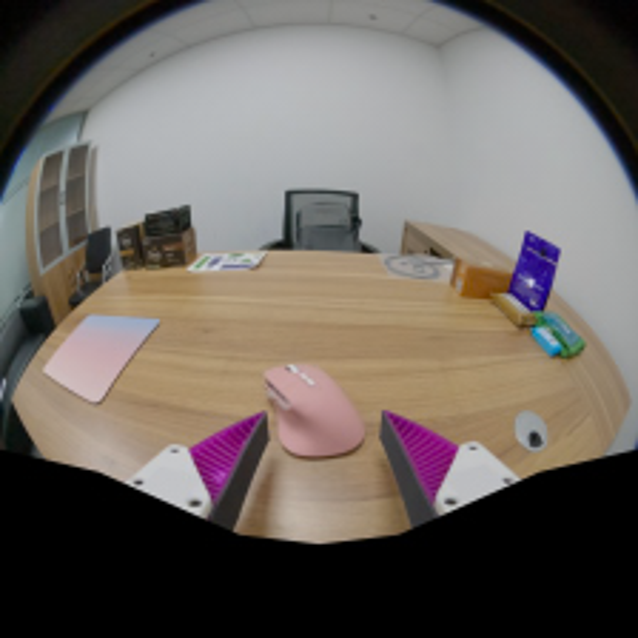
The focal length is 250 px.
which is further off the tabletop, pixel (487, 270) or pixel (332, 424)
Pixel (487, 270)
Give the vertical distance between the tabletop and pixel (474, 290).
0.7 inches
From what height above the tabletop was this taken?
8.6 inches
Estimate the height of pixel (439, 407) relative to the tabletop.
0.0 inches
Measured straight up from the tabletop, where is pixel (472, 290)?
0.7 inches
